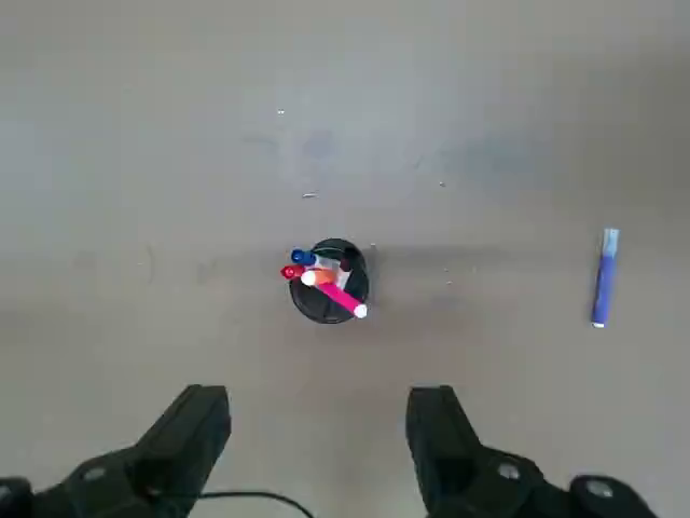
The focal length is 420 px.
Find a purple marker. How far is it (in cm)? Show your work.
Pixel: (606, 278)
Edge pixels: (598, 327), (612, 229)
Size in the image = √((612 − 598)² + (327 − 229)²) = 99 px
Actual size ≈ 13.3 cm
Distance = focal length × actual size ÷ size in the image = 420 × 13.3 ÷ 99 = 56.4 cm
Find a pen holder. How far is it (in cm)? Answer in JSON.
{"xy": [328, 283], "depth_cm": 46.6}
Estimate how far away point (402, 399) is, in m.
0.595
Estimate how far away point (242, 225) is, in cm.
55.7
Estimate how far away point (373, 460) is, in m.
0.616
